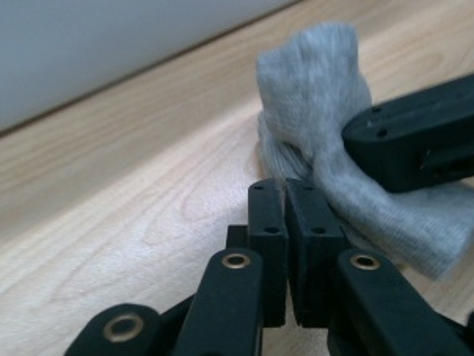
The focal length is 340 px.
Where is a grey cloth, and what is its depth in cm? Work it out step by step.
Position in the image: (418, 223)
Opposite edges: (270, 51), (446, 272)
Size in pixels = √((446 - 270)² + (272 - 51)²) = 283 px
Actual size ≈ 7.1 cm
Distance = focal length · actual size / size in pixels = 340 · 7.1 / 283 = 8.5 cm
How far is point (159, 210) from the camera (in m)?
0.120
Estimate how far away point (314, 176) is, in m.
0.095
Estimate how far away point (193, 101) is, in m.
0.149
